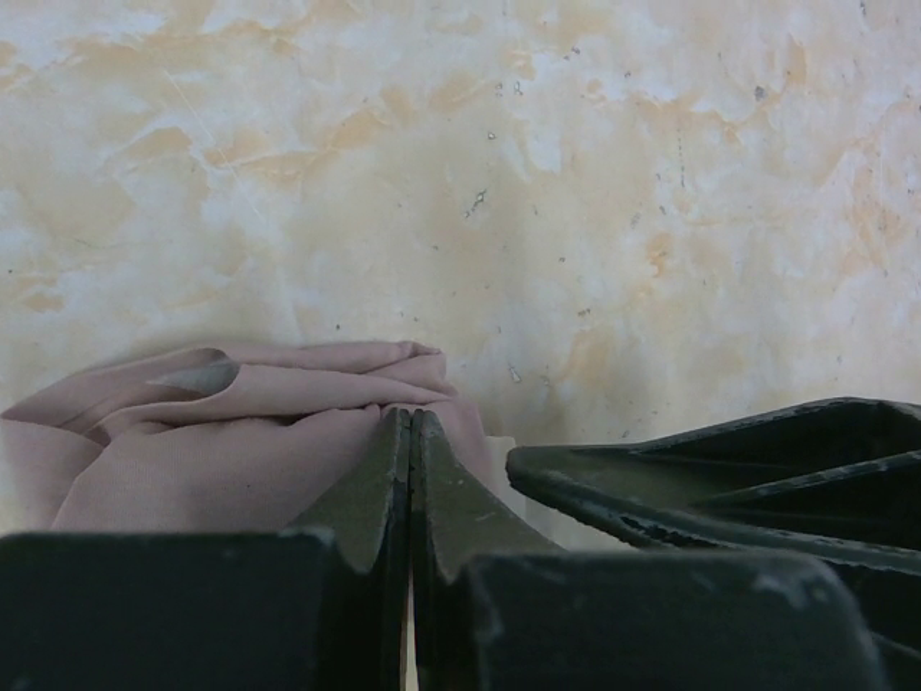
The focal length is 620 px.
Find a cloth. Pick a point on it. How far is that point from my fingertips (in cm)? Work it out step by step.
Where the fingertips would meet: pixel (410, 426), depth ≈ 14.9 cm
Cloth: pixel (194, 439), depth ≈ 14.1 cm
Ahead = object depth − fingertip depth = 14.1 − 14.9 = -0.8 cm
Right of the fingertips ≈ -4.9 cm
Down from the fingertips ≈ 0.2 cm
Total distance = √(ahead² + right² + down²) = √((-0.8)² + (-4.9)² + 0.2²) = 5.0 cm
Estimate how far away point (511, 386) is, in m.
0.186
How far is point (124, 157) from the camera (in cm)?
14.4
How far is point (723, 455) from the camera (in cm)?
13.4
